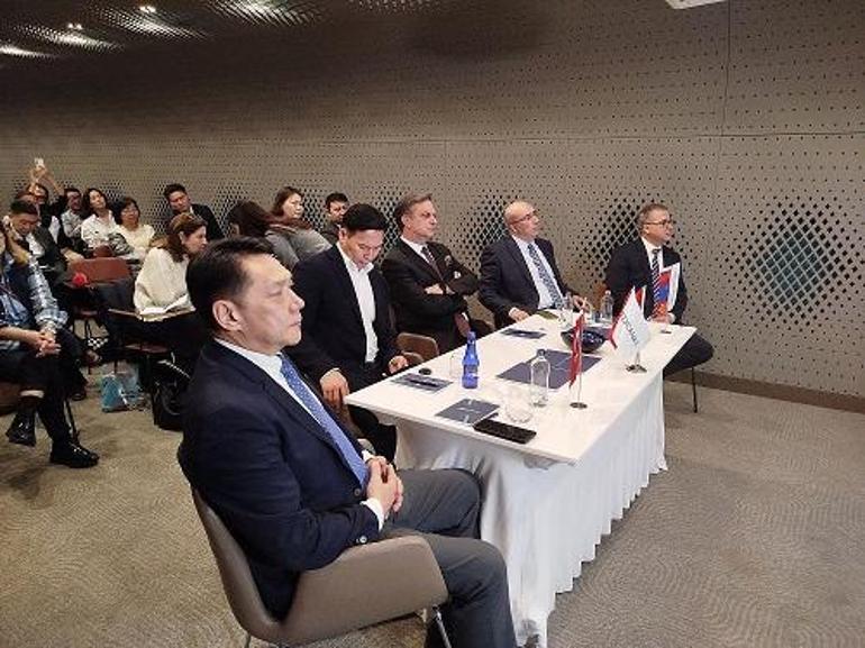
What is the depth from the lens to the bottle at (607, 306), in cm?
292.6
